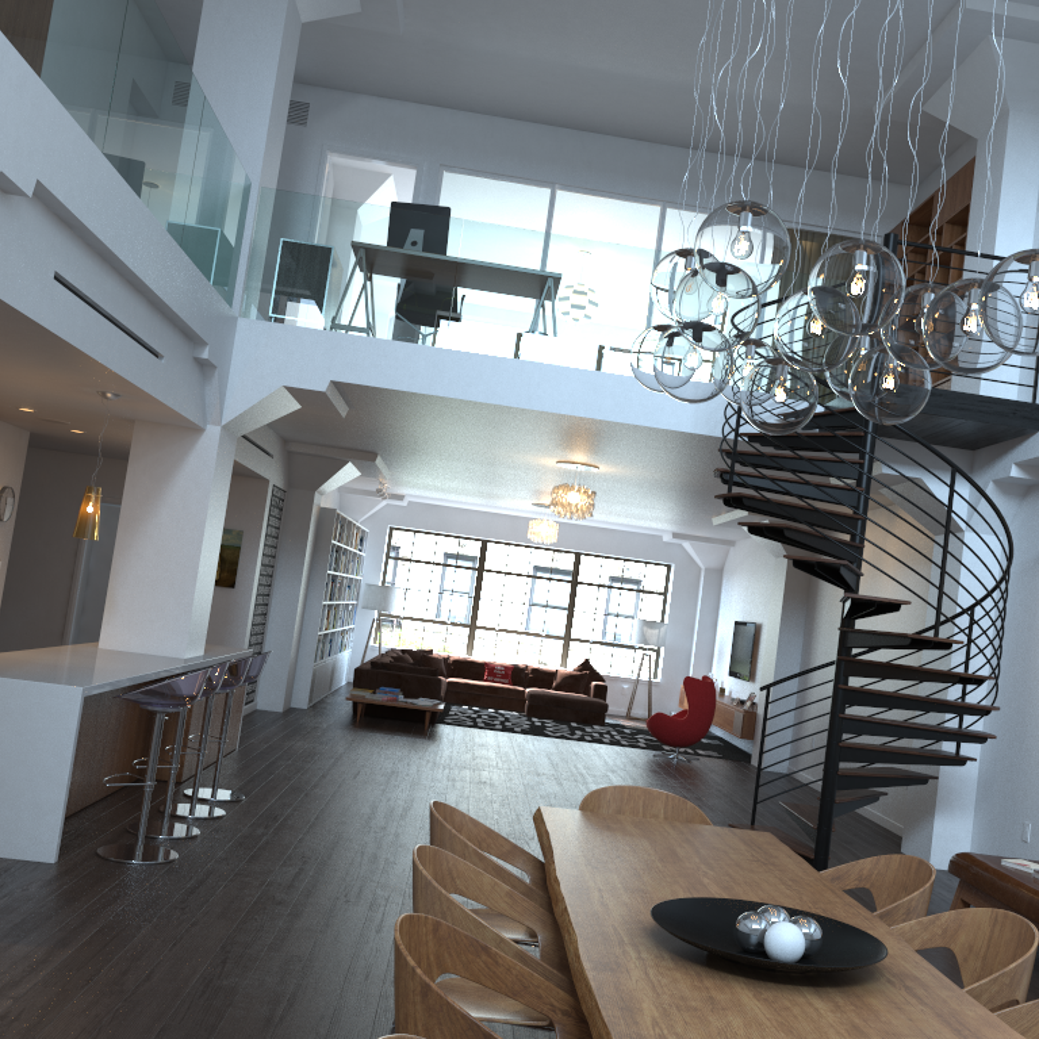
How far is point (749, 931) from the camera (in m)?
2.950
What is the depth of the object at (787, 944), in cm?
292.0
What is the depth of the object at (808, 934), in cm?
300.1
